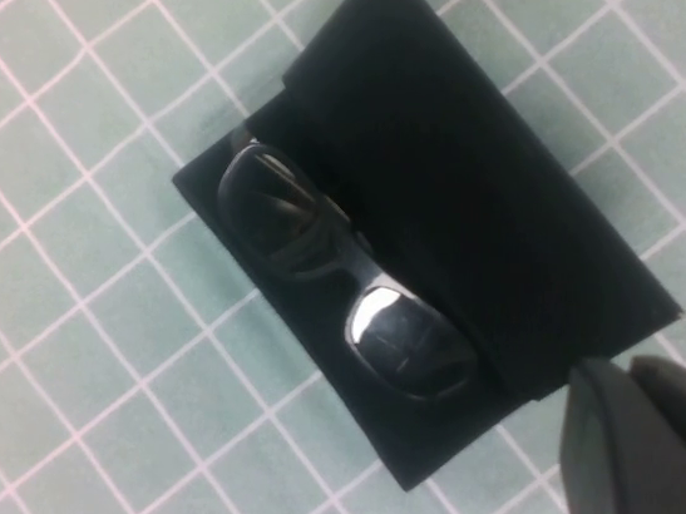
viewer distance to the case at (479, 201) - 292 mm.
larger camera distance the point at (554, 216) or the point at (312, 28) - The point at (312, 28).
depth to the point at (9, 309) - 361 mm.
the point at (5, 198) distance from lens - 367 mm.
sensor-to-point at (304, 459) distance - 341 mm.
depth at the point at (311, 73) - 313 mm.
